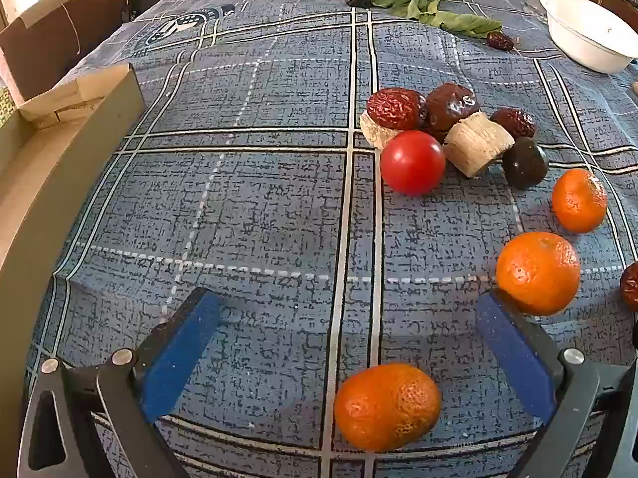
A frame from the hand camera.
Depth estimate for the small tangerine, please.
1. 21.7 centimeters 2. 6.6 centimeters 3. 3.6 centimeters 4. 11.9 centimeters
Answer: 2. 6.6 centimeters
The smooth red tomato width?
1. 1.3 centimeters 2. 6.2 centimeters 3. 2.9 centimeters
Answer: 3. 2.9 centimeters
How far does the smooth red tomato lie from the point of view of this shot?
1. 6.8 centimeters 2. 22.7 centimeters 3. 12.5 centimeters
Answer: 3. 12.5 centimeters
